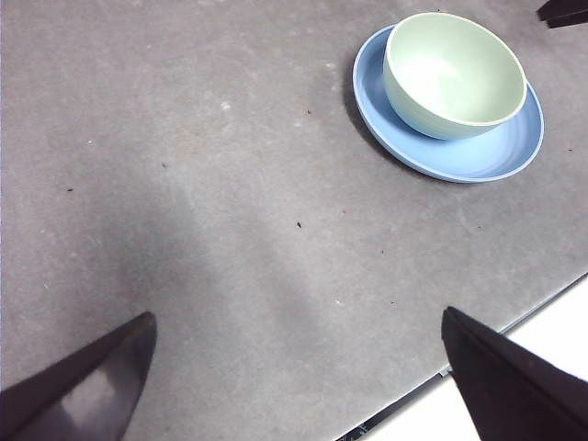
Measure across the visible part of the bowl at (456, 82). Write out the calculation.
True size ≈ 13.6 cm
Edge pixels: (383, 76), (525, 76)
Size in the image = 525 - 383 = 142 px
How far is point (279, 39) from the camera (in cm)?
44.1
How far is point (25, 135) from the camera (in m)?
0.340
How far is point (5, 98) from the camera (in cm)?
35.2
